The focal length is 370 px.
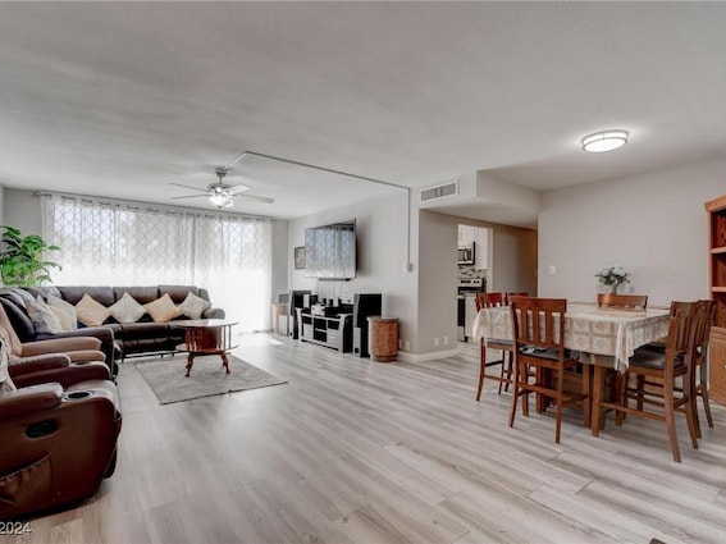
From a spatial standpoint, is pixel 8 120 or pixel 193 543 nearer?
pixel 193 543

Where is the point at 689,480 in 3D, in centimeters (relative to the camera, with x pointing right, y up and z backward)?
(191, -122, -214)

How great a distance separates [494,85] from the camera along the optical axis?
8.10ft

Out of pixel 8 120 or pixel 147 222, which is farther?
pixel 147 222

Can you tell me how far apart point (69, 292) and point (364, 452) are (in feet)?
17.1

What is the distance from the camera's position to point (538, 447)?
2582 mm

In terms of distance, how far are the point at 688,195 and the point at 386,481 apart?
14.6 ft

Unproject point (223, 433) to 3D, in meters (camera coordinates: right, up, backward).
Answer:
(-1.05, -1.22, -2.83)

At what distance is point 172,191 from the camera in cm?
576

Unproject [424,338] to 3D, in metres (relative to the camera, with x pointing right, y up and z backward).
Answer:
(0.90, -0.97, -5.42)

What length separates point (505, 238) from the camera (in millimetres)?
7061

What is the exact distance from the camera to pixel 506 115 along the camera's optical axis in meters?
2.93

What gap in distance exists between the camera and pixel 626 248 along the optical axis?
4.53m

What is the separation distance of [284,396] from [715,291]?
4425 millimetres

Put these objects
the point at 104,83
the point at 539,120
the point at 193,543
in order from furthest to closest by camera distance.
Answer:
1. the point at 539,120
2. the point at 104,83
3. the point at 193,543

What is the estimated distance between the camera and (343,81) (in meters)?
2.45

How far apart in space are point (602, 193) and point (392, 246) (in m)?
2.91

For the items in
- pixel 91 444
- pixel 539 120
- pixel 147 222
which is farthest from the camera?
pixel 147 222

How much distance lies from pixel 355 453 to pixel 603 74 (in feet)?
9.59

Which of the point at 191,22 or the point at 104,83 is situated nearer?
the point at 191,22

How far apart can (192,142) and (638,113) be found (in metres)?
3.86

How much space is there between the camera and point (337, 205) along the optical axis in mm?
6860

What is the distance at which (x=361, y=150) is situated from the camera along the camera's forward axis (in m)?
3.82
